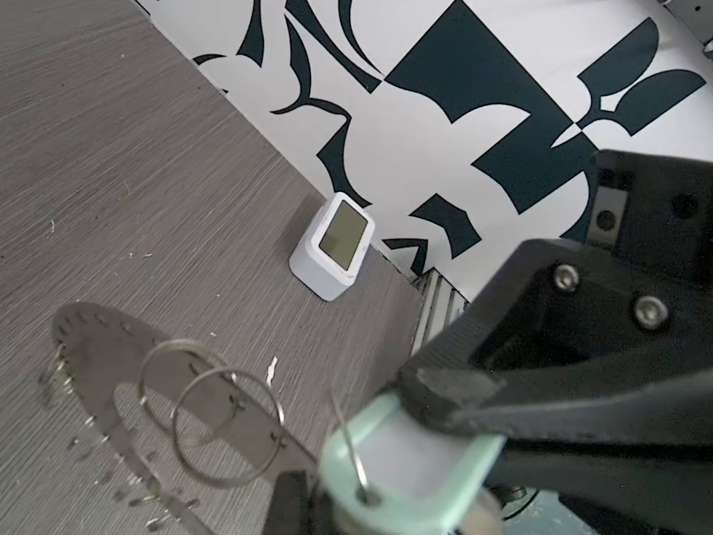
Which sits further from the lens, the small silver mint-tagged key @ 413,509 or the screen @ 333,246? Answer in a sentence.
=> Between the screen @ 333,246 and the small silver mint-tagged key @ 413,509, the object deeper in the scene is the screen.
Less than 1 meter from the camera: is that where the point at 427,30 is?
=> yes
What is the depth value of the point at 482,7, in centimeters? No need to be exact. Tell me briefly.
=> The point at 482,7 is at a depth of 59 centimeters.
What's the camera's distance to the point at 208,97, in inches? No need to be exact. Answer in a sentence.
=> Seen from the camera, the point at 208,97 lies at a depth of 25 inches.
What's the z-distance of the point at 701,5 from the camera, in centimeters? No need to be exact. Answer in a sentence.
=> The estimated depth of the point at 701,5 from the camera is 51 centimeters.
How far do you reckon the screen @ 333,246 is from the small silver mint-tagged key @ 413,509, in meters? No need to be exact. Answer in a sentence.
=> The distance from the screen @ 333,246 to the small silver mint-tagged key @ 413,509 is 0.52 meters.
